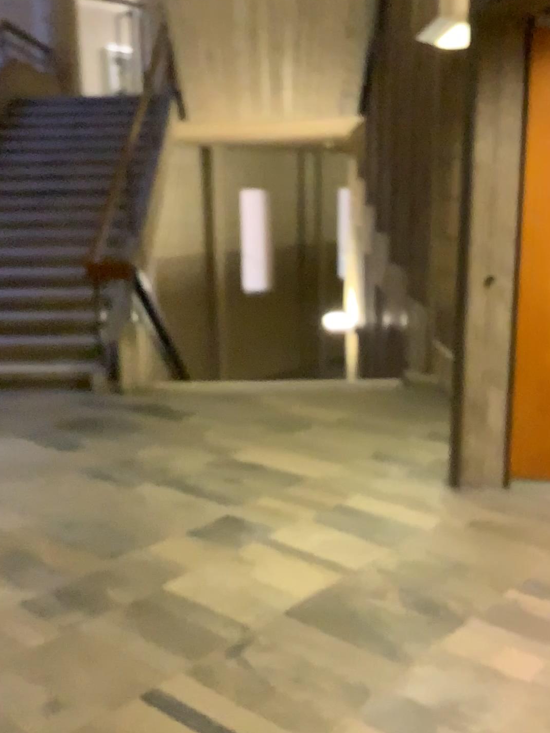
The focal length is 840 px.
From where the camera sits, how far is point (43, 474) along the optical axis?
4.20 metres

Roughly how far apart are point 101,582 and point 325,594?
2.67 ft

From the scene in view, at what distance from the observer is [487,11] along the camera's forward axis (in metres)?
3.28

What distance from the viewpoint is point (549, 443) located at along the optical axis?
3.90 meters

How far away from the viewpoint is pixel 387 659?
8.21 feet

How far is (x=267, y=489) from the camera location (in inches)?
157

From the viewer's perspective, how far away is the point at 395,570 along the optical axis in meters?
3.09

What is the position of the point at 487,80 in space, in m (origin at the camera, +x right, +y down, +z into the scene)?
(0.90, -1.21, 3.61)

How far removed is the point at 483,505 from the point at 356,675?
59.8 inches

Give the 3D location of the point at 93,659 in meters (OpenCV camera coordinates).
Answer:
(-0.55, 0.89, 2.51)

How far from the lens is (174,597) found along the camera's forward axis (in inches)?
114

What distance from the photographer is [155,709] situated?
7.44 ft

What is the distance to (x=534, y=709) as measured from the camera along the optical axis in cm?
225

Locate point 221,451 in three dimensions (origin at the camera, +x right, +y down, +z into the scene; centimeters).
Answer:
(-30, 47, 461)

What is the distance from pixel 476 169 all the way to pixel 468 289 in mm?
523
